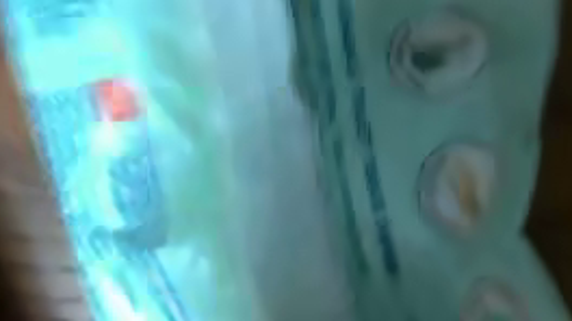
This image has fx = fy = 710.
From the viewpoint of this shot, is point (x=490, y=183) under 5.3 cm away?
No
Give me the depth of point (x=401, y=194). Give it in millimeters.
92 mm
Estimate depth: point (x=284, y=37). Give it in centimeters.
8.6 cm
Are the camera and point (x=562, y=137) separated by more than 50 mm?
Yes
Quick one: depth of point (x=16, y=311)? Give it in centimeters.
12.9 cm
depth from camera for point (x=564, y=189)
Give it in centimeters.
11.0 cm
